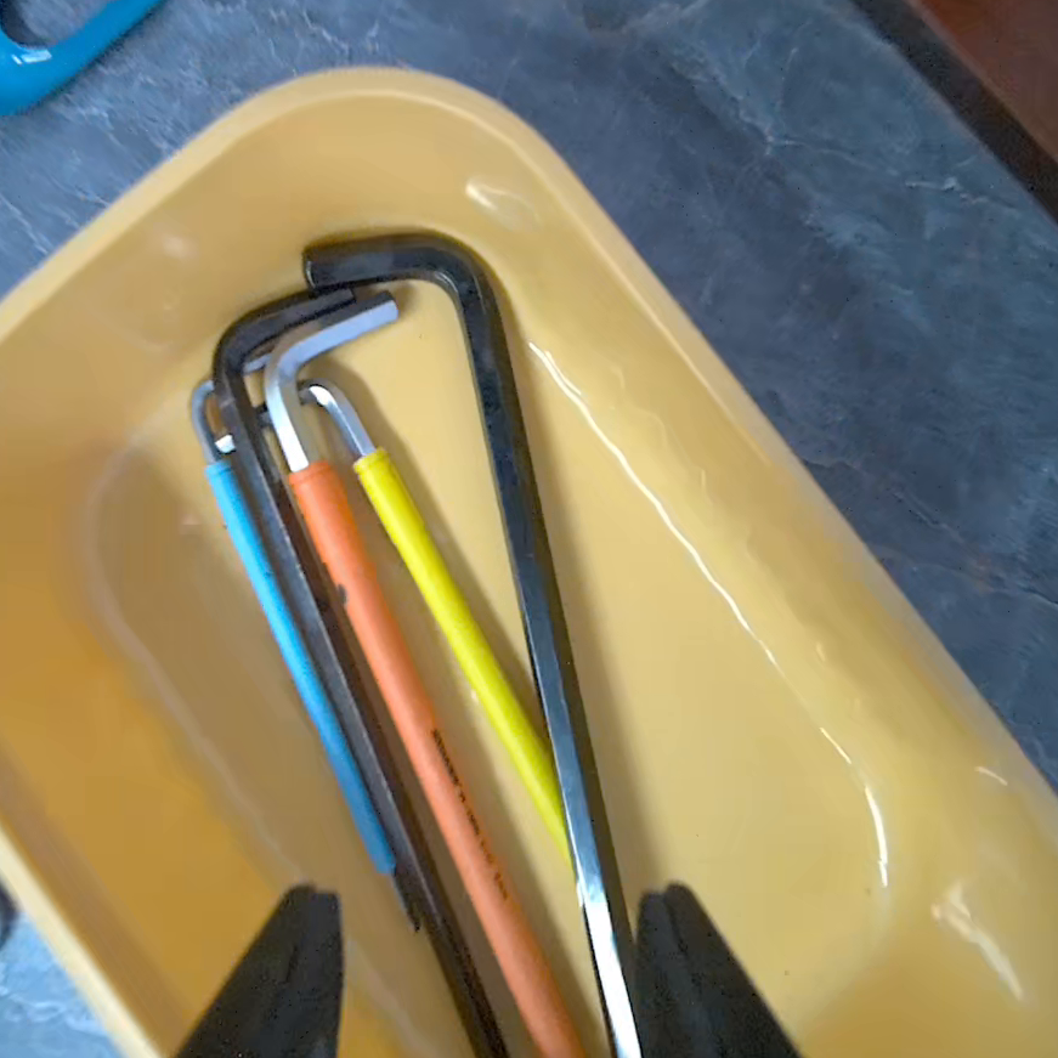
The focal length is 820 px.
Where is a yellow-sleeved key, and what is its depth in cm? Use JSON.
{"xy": [452, 623], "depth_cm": 21.1}
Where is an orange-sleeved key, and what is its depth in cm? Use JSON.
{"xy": [382, 638], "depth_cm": 20.5}
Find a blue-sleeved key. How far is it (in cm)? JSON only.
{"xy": [292, 651], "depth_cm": 21.0}
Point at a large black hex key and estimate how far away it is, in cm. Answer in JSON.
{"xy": [527, 571], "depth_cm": 20.7}
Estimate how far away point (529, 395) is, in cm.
21.8
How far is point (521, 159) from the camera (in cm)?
15.5
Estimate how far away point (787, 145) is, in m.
0.22
